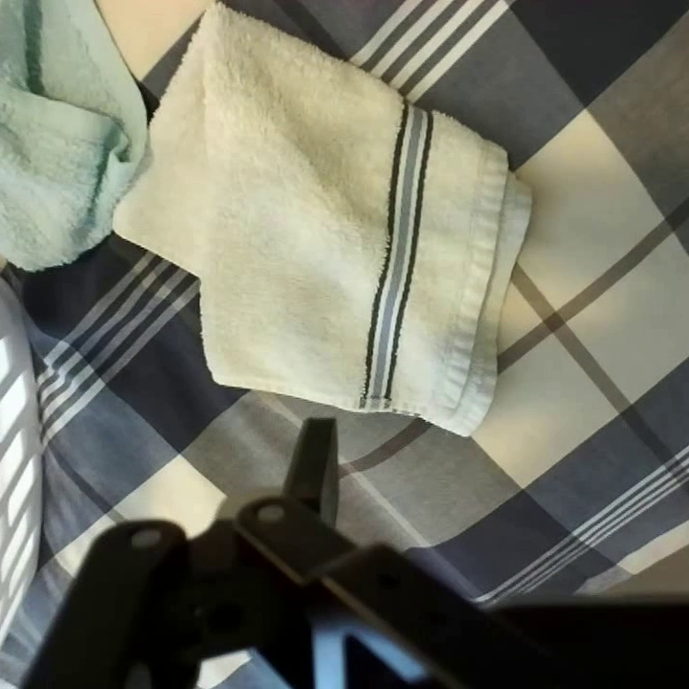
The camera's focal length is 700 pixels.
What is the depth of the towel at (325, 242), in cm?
37.0
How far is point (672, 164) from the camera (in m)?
0.360
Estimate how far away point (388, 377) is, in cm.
40.5
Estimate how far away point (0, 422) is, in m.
0.414
